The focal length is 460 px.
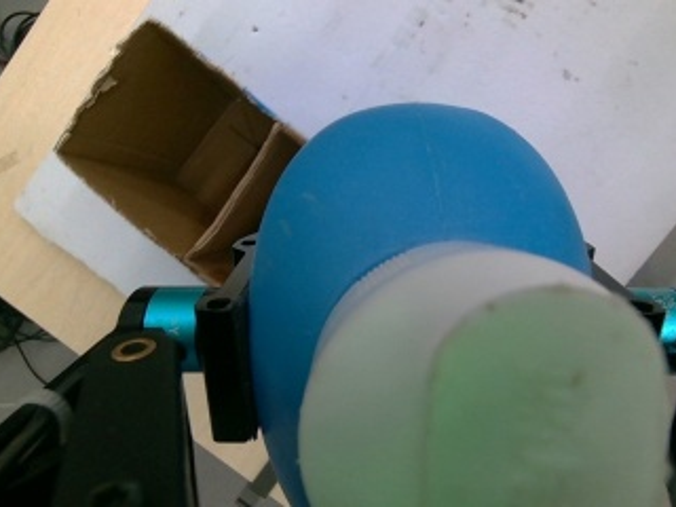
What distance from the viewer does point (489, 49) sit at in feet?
1.308

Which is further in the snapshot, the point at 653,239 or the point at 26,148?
the point at 26,148

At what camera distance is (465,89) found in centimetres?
40.3

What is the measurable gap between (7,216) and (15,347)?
3.194ft

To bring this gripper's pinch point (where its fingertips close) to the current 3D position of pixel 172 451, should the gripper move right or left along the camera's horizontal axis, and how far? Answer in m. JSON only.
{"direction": "left", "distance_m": 0.037}

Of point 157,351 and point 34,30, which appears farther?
point 34,30

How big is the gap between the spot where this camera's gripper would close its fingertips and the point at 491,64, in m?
0.357

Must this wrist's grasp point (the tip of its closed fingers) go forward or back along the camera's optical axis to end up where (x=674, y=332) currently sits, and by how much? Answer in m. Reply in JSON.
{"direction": "back", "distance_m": 0.028}

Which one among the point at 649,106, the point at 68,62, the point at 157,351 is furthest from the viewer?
the point at 68,62

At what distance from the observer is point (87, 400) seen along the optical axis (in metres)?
0.065

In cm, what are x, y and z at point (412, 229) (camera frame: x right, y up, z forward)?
(1.2, 0.4, 7.5)

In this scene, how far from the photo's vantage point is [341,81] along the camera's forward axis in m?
0.413

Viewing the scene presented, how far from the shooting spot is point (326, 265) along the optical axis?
0.077 metres

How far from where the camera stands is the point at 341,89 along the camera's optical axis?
16.28 inches

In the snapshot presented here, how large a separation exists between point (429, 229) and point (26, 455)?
68mm

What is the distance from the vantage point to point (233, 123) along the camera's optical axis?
1.360 feet

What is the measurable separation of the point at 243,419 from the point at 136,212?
0.225 metres

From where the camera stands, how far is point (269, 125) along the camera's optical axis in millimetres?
405

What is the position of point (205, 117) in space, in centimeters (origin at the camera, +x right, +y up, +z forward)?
(-11.2, 11.6, 39.8)

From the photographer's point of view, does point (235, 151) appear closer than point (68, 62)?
Yes

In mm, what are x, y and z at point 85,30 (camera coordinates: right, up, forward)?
(-235, 209, 443)

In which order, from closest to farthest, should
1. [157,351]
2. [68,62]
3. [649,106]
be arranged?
1. [157,351]
2. [649,106]
3. [68,62]

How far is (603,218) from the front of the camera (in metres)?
0.402

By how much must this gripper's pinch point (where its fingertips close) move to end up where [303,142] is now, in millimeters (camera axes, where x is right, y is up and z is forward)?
(-36, 69, 146)

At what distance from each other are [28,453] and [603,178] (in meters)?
0.447

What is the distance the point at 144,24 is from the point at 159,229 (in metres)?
0.114

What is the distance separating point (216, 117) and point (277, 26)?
0.325 feet
